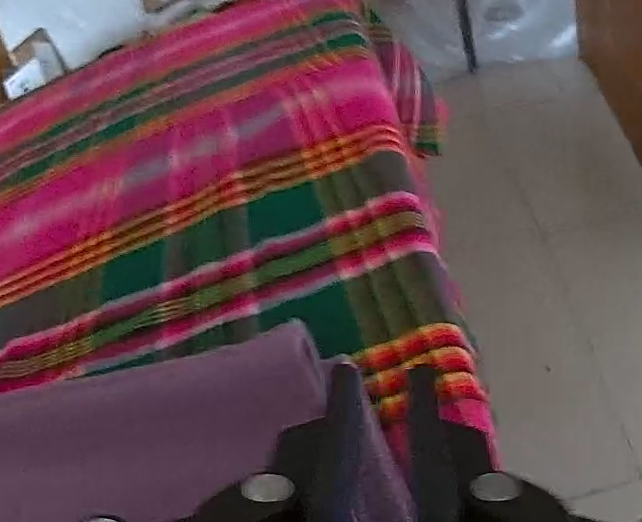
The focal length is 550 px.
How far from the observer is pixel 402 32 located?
170.9 centimetres

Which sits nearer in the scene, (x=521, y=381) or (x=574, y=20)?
(x=521, y=381)

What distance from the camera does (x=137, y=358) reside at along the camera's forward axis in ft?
0.723

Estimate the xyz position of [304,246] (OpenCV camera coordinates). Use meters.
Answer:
(-0.008, -0.006, 0.245)

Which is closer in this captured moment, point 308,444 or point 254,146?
point 308,444

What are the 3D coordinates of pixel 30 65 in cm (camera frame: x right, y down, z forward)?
(-84.8, -53.9, 135.1)

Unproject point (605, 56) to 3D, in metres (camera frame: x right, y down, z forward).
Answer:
(0.805, -0.588, 1.353)

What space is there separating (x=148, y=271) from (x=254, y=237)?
5.7 cm

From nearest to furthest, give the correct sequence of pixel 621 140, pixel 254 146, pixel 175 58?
1. pixel 254 146
2. pixel 175 58
3. pixel 621 140

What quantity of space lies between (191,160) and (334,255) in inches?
5.65

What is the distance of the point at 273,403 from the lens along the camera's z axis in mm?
162

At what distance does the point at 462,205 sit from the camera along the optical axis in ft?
4.380

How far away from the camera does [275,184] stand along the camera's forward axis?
0.288m

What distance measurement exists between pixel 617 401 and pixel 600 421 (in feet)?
0.172

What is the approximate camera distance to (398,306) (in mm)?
204

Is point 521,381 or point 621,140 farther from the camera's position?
point 621,140

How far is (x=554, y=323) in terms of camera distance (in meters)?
1.010

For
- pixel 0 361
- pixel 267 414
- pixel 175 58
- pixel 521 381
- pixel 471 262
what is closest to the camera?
pixel 267 414

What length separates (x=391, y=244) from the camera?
23.1 cm

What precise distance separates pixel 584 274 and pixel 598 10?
2.623ft

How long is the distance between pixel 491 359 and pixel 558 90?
1.071 meters

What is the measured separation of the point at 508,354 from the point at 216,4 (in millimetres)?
999

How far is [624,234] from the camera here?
1.112 meters
